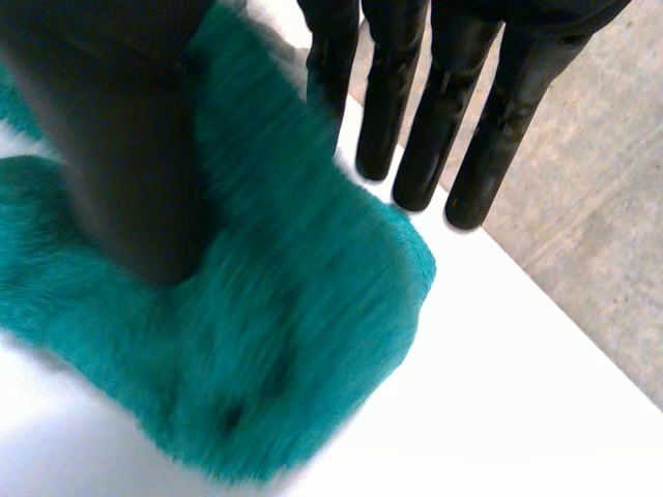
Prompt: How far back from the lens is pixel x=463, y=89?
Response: 0.132 metres

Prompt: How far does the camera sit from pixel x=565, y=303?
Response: 0.553 metres

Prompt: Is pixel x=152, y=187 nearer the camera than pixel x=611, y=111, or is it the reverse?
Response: pixel x=152, y=187

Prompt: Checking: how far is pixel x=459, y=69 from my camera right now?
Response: 0.127 metres

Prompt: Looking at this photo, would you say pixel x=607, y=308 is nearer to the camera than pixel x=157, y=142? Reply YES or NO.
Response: NO

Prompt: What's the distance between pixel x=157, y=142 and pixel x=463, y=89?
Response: 0.103 metres

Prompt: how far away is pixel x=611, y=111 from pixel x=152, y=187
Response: 0.636 metres

